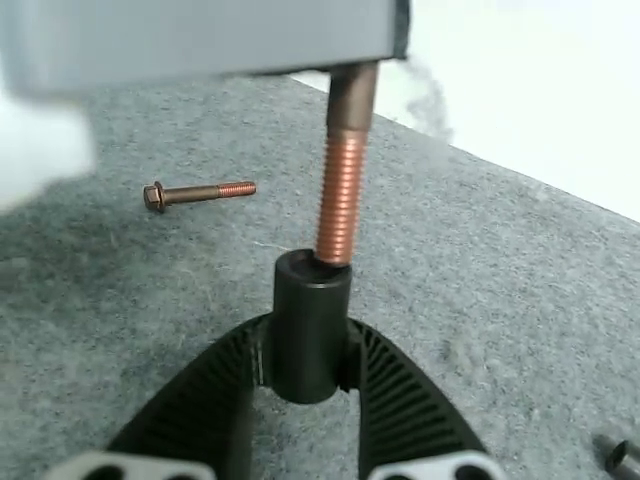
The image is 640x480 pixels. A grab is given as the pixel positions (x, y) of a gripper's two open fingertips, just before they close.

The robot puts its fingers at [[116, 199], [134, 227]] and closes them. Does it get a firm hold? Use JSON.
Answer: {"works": false, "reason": "misses"}

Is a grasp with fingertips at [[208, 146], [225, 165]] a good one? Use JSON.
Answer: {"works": false, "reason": "misses"}

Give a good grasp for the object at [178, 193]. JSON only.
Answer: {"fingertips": [[187, 181], [216, 214]]}

